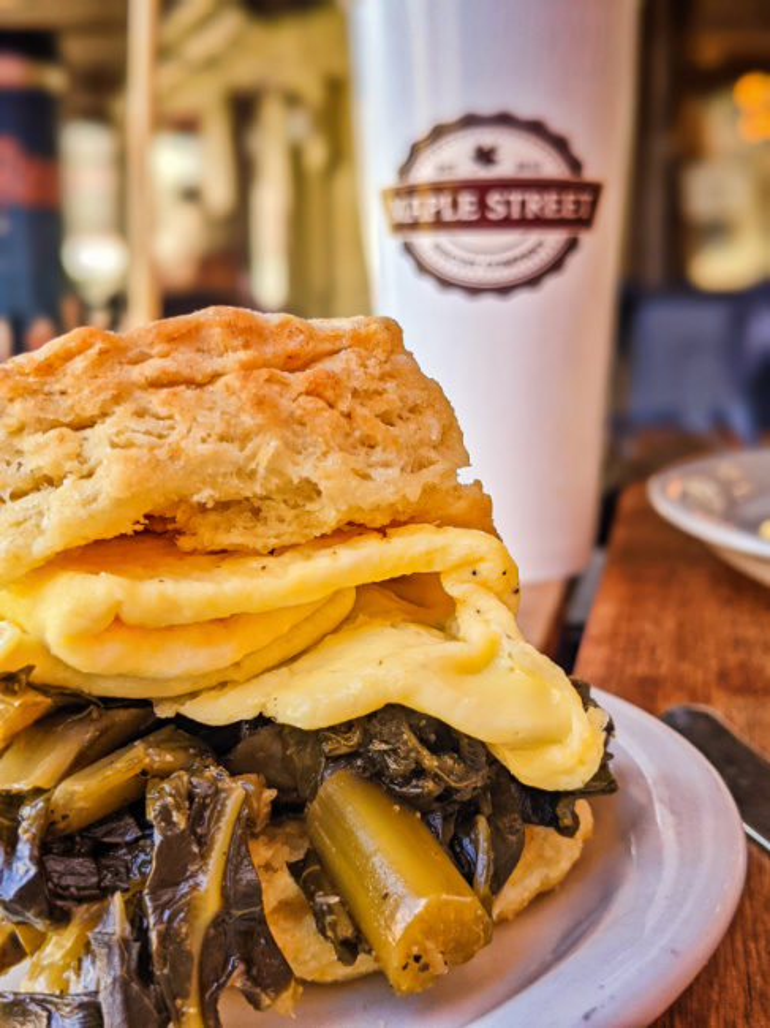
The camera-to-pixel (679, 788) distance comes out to 28.7 centimetres.
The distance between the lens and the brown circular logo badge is 40.8 centimetres.
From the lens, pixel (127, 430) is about 26.5 centimetres away.
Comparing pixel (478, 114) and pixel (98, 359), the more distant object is pixel (478, 114).
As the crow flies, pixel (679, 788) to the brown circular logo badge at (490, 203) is 19.1 centimetres.
